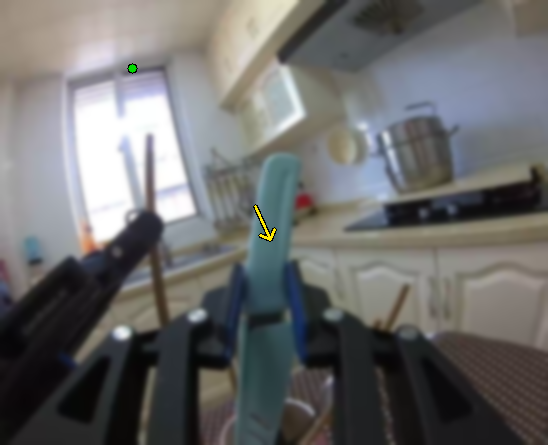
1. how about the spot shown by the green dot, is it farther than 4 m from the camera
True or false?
false
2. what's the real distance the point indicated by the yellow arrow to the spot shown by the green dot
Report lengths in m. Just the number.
2.149
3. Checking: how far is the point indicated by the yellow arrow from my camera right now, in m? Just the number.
0.138
